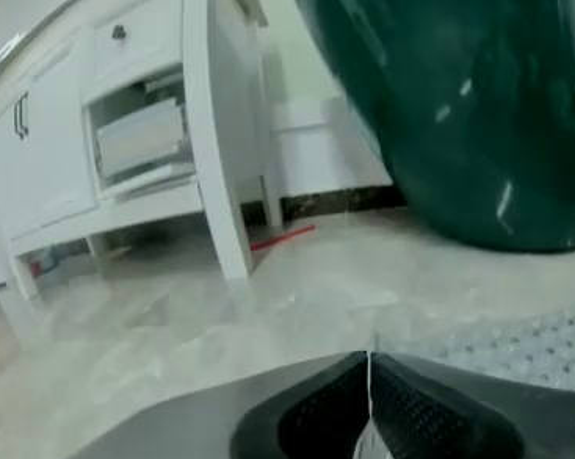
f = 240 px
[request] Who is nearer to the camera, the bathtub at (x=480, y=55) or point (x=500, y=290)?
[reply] the bathtub at (x=480, y=55)
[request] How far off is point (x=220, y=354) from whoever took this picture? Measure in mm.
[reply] approximately 297mm
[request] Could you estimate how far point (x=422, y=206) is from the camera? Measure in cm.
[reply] approximately 45cm
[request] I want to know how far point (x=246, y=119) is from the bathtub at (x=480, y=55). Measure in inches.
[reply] approximately 25in
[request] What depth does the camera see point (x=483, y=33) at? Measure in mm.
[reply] approximately 183mm
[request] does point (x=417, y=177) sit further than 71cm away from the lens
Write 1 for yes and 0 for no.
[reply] 0
